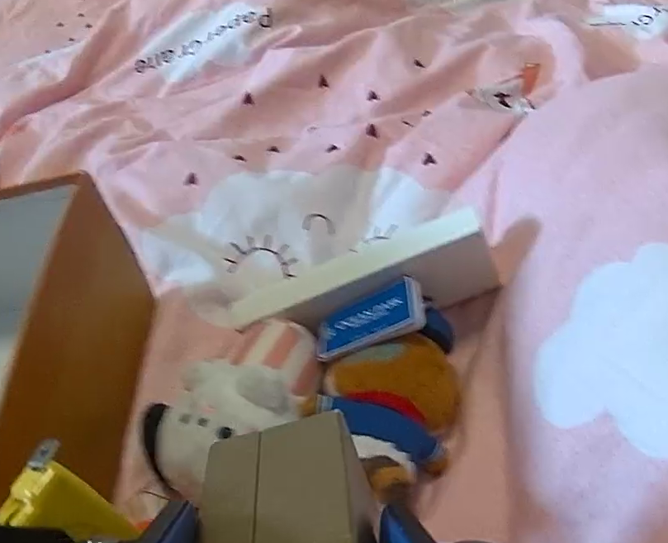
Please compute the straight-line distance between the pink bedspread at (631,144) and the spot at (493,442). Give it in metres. Approximately 0.19 m.
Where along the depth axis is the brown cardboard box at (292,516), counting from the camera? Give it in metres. 0.12 m from the camera.
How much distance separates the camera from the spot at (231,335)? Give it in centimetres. That's 40 cm.
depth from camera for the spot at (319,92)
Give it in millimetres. Maybe 579 mm.
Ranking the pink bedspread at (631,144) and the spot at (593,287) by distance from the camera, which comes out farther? I'd go with the pink bedspread at (631,144).
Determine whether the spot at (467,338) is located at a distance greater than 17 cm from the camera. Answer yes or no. yes
